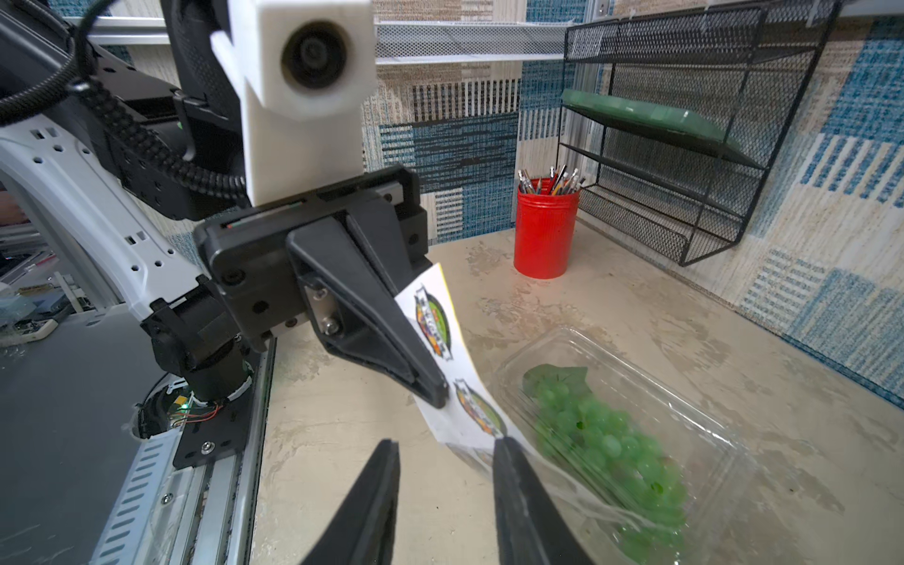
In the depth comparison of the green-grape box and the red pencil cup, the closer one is the green-grape box.
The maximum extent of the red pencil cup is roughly 15.2 cm.
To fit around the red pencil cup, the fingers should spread 10.3 cm.
